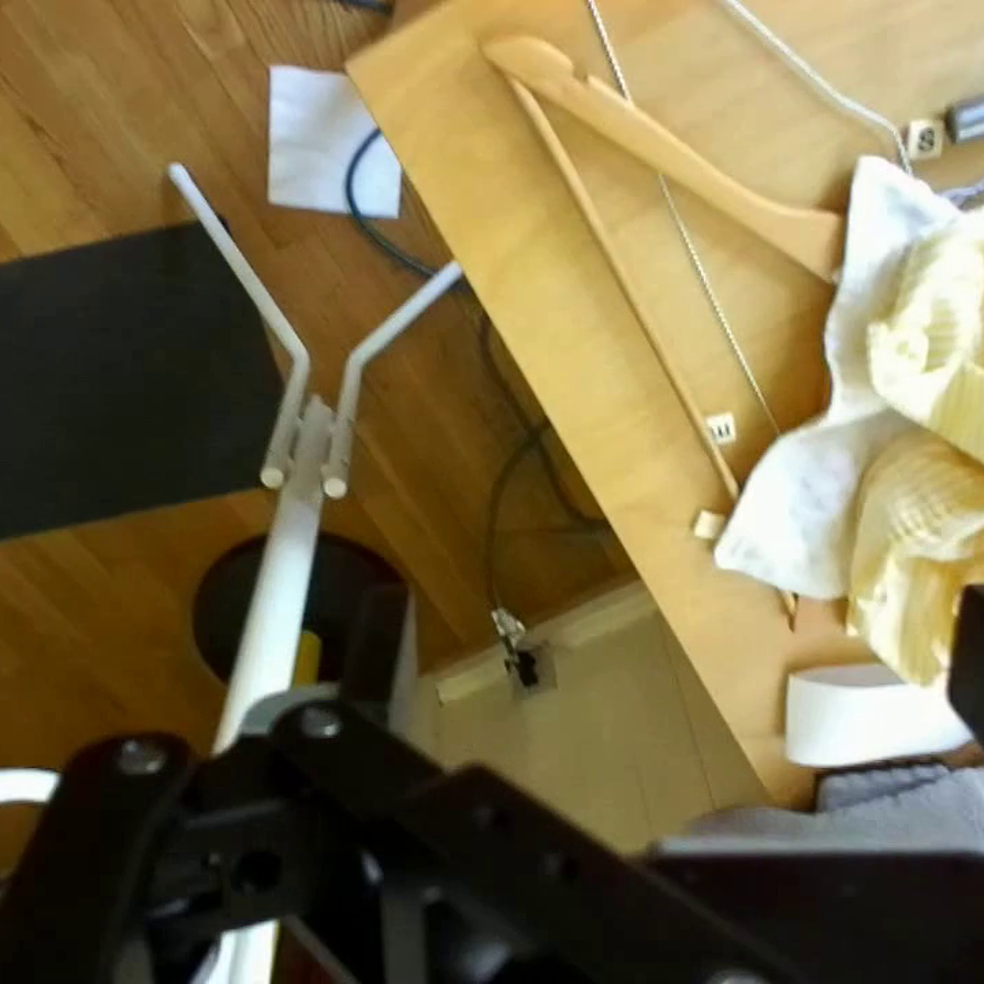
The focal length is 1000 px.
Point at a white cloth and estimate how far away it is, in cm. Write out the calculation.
Location: (787, 535)
Edges: (776, 586), (924, 184)
Size in pixels = √((924 − 776)² + (586 − 184)²) = 428 px
Physical size ≈ 27.2 cm
Depth = focal length × physical size / size in pixels = 1000 × 27.2 / 428 = 63.6 cm
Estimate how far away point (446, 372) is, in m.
1.428
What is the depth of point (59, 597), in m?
1.592
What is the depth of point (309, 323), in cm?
136.4
